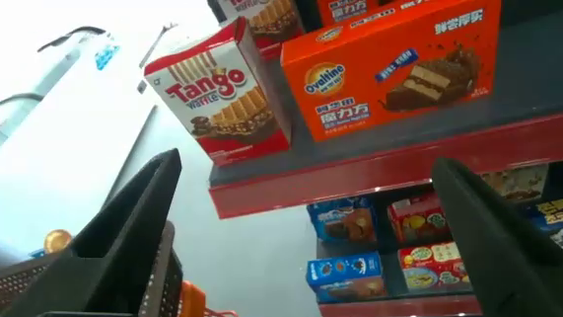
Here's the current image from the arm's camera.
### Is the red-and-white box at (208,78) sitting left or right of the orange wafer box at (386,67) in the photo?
left

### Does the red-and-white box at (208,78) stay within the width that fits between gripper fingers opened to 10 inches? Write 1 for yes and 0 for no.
1

